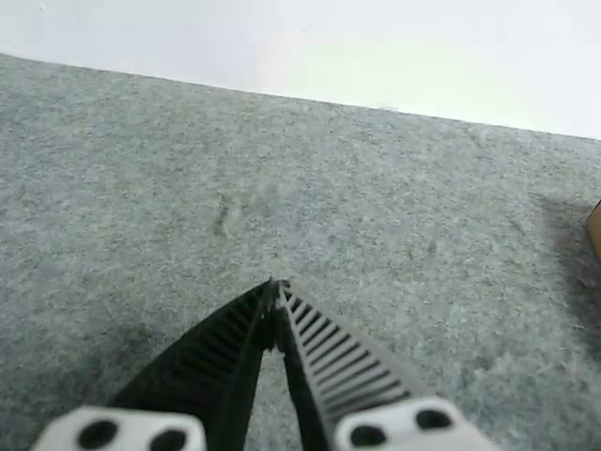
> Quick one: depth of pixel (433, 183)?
34.9cm.
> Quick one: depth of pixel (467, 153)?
38.9cm.
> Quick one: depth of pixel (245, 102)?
42.7cm.
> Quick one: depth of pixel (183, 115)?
39.9cm.
